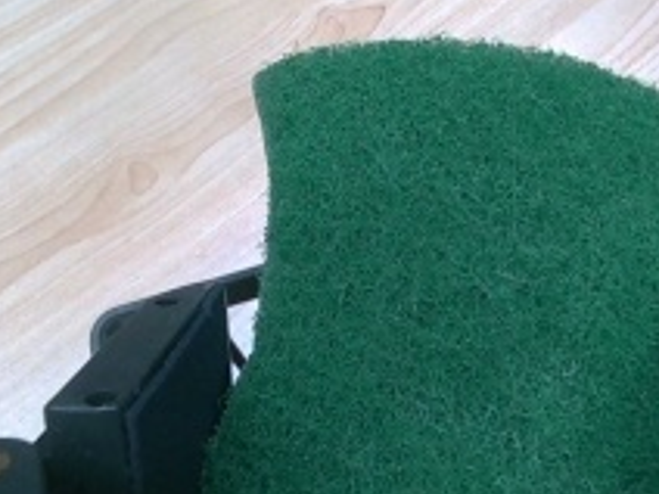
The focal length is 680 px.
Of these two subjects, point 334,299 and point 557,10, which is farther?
point 557,10

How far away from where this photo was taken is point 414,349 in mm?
82

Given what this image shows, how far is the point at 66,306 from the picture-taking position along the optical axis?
0.246m

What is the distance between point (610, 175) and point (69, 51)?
269 mm

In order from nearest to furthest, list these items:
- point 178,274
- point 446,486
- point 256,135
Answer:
point 446,486
point 178,274
point 256,135

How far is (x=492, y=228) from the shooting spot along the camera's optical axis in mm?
85

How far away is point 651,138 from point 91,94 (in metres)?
0.248

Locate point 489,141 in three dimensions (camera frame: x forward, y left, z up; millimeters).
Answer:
(88, -21, 14)

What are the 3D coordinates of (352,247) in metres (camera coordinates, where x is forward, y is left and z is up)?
(0.087, -0.003, 0.000)

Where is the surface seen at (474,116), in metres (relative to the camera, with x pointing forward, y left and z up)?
(0.089, -0.019, 0.017)

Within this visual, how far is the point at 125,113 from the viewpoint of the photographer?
0.926 ft

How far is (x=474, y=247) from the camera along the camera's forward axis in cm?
8.4

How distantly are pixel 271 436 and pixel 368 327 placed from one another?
18 millimetres

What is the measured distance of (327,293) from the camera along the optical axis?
8.6cm

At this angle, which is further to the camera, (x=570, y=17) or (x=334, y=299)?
(x=570, y=17)

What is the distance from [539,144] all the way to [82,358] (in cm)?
19.4

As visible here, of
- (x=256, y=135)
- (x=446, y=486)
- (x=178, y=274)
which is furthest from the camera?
(x=256, y=135)

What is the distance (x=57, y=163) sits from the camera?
27.4 centimetres

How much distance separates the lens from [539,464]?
0.077m

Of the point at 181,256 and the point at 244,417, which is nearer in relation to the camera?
the point at 244,417

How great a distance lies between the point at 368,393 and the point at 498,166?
0.033m

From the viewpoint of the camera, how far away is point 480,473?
77mm

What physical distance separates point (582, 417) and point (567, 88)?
4.3 centimetres
